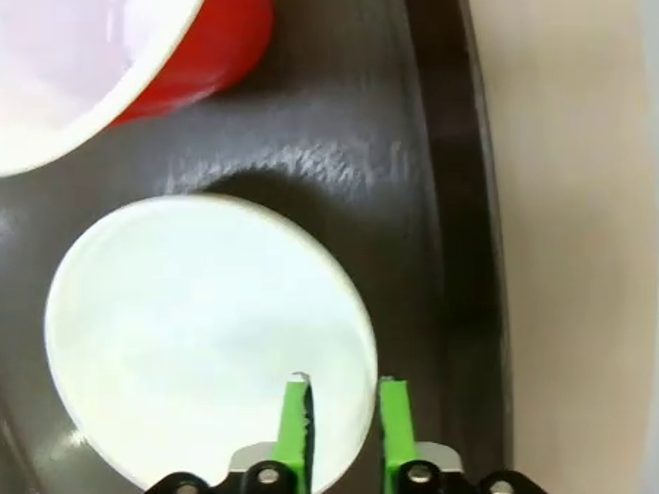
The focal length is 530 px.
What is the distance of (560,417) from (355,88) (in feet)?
0.519

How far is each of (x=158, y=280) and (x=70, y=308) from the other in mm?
36

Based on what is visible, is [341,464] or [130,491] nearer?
[341,464]

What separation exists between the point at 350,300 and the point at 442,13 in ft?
0.323

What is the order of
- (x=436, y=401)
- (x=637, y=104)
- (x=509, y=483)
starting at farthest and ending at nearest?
(x=436, y=401), (x=637, y=104), (x=509, y=483)

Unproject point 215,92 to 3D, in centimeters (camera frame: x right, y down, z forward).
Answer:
(-4.3, -5.8, 19.1)

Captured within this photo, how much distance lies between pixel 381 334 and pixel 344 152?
72 millimetres

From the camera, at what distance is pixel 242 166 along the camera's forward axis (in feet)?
0.644

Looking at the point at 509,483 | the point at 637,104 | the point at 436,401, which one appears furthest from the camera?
the point at 436,401

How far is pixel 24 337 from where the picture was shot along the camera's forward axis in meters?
0.236

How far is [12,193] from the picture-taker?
21.6cm

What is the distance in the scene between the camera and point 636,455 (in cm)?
20.1

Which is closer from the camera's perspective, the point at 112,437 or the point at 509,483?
the point at 509,483

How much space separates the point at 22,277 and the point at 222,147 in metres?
0.123

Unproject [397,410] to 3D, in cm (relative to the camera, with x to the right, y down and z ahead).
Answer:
(1.7, 4.1, 12.8)

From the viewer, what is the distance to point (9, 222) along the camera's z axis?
220 millimetres

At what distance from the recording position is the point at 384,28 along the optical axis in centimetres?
17.6

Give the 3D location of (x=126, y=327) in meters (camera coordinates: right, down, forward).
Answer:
(-0.075, 0.029, 0.184)

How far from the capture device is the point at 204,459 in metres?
0.196

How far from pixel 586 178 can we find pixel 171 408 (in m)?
0.181

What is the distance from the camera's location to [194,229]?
168mm

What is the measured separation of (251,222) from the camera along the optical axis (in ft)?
0.537
